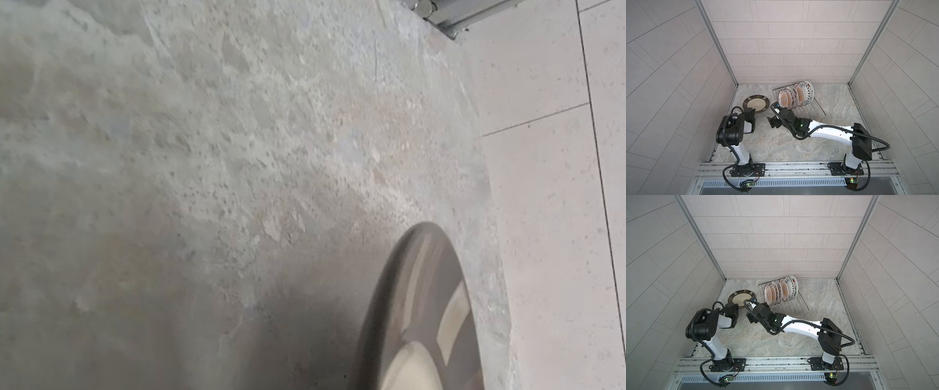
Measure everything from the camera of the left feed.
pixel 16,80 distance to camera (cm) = 10.8
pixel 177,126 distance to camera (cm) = 14.0
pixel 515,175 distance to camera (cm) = 43.0
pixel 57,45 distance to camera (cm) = 11.8
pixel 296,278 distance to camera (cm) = 16.8
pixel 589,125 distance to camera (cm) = 40.4
